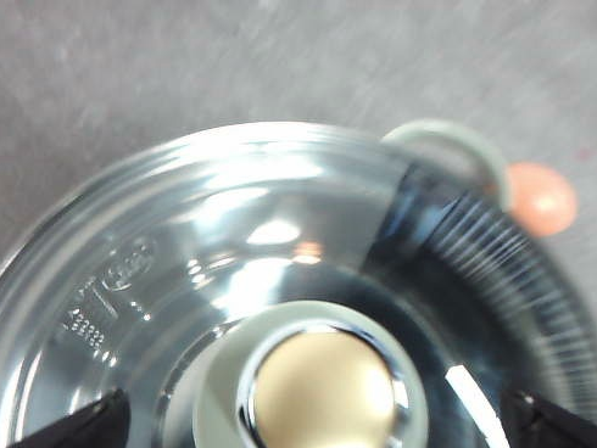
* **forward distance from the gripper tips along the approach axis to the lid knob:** 0.4 inches
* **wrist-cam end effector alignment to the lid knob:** left by 0.0 inches, down by 0.4 inches
